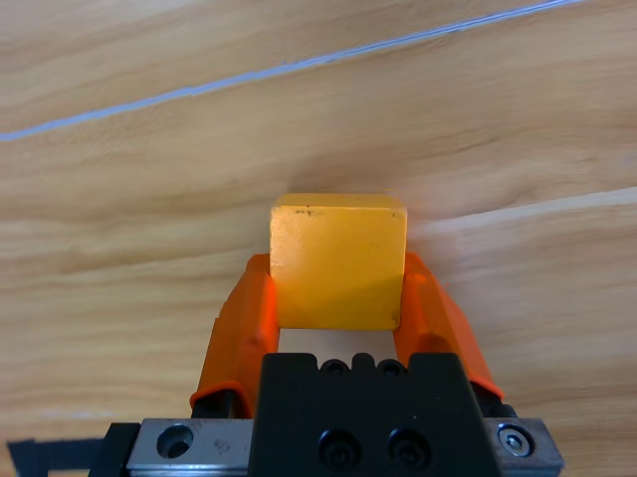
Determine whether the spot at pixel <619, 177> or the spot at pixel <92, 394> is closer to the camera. The spot at pixel <619, 177>
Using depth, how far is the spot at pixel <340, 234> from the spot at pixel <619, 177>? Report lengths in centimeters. ~10.1 cm
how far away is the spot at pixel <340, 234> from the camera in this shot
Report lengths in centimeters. ~11.7 cm
